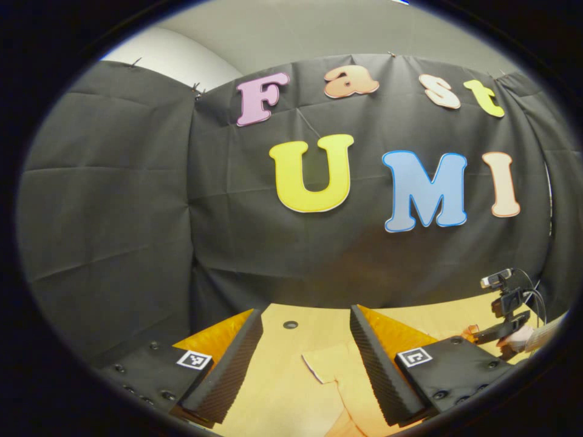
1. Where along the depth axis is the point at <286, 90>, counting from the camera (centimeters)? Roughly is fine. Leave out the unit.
84
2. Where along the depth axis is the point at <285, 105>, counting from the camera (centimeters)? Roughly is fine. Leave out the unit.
83
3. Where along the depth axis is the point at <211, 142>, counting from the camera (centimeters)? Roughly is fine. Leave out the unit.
99
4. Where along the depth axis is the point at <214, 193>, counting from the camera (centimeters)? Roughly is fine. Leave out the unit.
94
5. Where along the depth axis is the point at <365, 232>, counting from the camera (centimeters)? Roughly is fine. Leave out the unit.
68
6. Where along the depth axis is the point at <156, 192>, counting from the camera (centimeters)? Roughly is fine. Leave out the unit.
82
